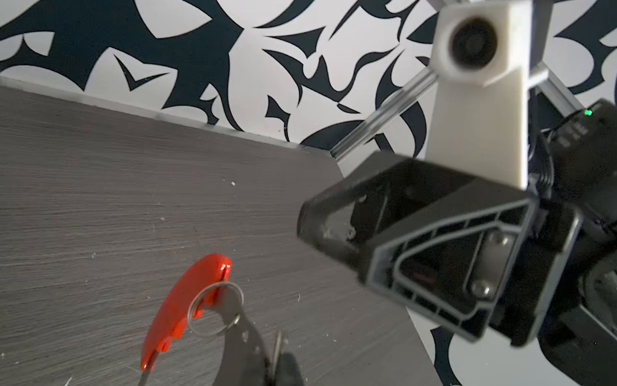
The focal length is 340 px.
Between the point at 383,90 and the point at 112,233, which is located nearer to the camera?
the point at 112,233

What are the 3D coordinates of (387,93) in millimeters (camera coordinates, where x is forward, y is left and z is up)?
(854, -187, 230)

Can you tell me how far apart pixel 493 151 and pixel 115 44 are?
469 millimetres

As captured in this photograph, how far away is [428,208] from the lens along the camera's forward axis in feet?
0.453

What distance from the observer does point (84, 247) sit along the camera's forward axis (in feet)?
1.140

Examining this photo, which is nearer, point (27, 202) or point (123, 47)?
point (27, 202)

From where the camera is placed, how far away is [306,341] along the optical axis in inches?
20.61

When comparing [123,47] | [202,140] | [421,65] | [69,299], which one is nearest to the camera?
[69,299]

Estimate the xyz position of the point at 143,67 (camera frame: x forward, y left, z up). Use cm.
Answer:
(47.7, 25.1, 17.8)

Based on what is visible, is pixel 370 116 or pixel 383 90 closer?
pixel 383 90

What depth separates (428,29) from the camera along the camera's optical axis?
71.1 centimetres

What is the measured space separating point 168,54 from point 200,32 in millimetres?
57

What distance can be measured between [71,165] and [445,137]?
0.411 meters

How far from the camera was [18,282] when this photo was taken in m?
0.289

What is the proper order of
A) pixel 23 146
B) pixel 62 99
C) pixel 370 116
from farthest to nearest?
pixel 370 116
pixel 62 99
pixel 23 146

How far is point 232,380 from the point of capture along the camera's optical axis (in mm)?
108

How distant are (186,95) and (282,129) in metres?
0.268

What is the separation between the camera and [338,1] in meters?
0.549

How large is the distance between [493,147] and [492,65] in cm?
3.5

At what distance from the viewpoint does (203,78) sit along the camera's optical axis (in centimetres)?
54.9

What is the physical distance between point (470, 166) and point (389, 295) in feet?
0.270

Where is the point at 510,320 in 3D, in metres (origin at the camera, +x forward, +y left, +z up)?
(0.169, -0.091, -0.055)

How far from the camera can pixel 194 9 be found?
0.444 meters
